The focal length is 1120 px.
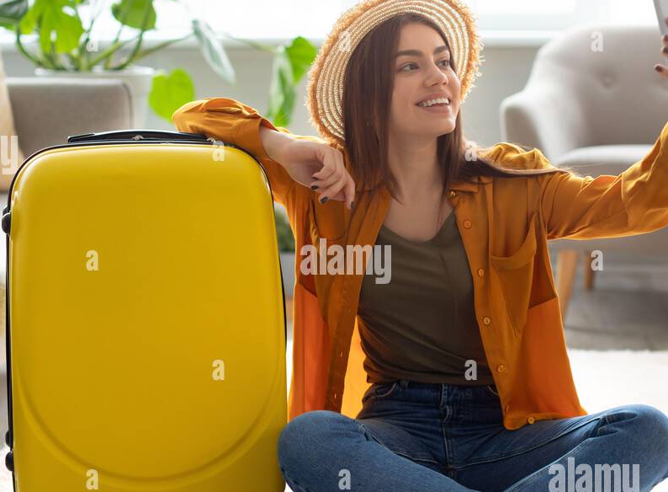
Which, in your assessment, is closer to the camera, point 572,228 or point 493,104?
point 572,228

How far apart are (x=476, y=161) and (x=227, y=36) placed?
2113mm

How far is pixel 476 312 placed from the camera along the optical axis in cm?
163

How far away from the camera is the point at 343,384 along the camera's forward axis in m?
1.71

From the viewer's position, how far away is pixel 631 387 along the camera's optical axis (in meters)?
2.48

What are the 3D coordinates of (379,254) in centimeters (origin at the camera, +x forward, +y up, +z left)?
(167, -1, -7)

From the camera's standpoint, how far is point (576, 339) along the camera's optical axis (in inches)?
118

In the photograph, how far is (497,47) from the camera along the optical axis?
3815 millimetres

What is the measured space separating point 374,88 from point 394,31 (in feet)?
0.29

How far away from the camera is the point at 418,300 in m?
1.67

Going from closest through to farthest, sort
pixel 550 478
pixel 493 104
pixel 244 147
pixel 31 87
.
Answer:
pixel 550 478 < pixel 244 147 < pixel 31 87 < pixel 493 104

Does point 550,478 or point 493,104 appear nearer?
point 550,478

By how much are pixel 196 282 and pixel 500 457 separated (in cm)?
50

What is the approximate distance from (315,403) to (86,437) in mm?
356

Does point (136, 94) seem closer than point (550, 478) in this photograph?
No

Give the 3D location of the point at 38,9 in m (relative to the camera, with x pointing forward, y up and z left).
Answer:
(3.19, 0.66, 0.83)

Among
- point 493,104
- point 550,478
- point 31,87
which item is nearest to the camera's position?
point 550,478

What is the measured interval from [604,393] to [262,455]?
1.07 m

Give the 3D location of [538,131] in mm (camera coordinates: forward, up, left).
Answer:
(3080, 313, -558)

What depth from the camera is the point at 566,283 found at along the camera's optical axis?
122 inches

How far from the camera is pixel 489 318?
5.35 feet

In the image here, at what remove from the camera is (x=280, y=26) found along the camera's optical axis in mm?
4000

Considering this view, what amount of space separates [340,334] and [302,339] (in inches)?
2.4
